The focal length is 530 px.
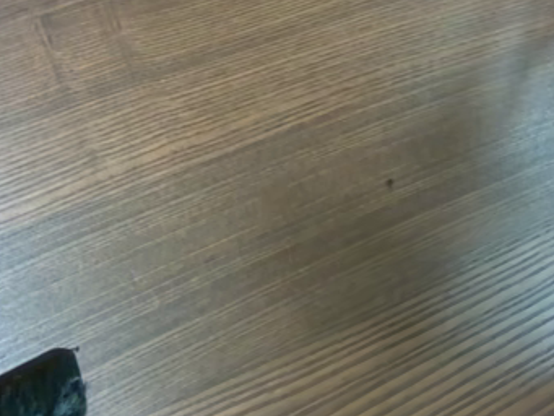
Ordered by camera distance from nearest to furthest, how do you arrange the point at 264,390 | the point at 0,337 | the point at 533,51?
the point at 0,337 → the point at 264,390 → the point at 533,51

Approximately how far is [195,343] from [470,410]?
7.07 inches

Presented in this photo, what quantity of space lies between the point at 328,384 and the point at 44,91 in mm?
227

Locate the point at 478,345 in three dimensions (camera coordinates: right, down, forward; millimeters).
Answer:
(131, 89, 331)

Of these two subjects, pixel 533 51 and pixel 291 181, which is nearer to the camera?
pixel 291 181

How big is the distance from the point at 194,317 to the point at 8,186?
0.387ft

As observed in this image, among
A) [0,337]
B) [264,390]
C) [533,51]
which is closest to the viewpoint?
[0,337]

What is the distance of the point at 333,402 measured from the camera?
315mm

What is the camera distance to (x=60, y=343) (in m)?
0.291

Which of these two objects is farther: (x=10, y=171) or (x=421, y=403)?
(x=421, y=403)

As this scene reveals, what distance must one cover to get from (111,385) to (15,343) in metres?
0.053

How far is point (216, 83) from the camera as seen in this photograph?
1.009 feet

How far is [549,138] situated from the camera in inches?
13.51

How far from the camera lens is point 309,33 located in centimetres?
31.7

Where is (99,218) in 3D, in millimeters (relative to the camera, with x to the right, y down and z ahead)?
(-93, 5, 296)

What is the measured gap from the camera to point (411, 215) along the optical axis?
0.325m

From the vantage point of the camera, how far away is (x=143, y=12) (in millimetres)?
302

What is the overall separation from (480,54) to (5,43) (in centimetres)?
28.0

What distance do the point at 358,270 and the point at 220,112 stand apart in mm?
124

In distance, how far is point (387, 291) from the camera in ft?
1.054

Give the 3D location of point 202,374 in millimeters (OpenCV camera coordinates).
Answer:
(-40, 93, 303)

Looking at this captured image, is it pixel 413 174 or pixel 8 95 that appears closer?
pixel 8 95

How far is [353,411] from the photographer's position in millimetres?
316
